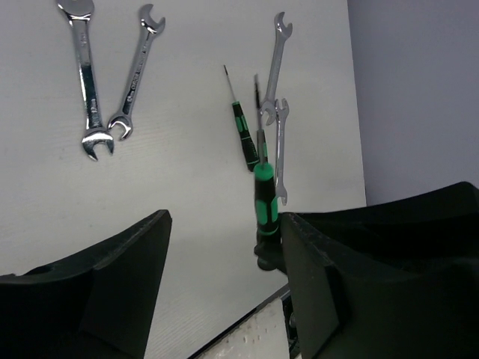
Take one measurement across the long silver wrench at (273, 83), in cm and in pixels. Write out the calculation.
Real span ≈ 16.3 cm
Edge pixels: (267, 124), (283, 23)
Apparent span = √((283 − 267)² + (124 − 23)²) = 102 px
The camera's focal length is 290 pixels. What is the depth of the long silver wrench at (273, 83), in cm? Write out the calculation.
Distance = focal length × real span ÷ apparent span = 290 × 16.3 ÷ 102 = 46.3 cm
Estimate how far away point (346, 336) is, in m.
0.065
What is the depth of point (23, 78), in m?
0.235
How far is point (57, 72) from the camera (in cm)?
25.1
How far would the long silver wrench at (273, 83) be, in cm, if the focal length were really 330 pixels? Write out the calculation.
Distance = focal length × real span ÷ apparent span = 330 × 16.3 ÷ 102 = 52.7 cm
